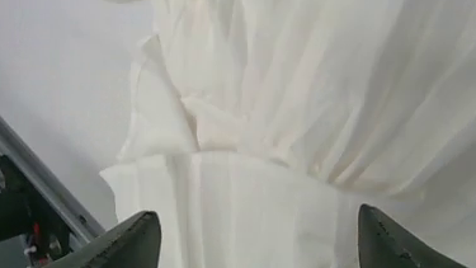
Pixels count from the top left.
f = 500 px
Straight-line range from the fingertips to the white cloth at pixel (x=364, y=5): 16 cm.
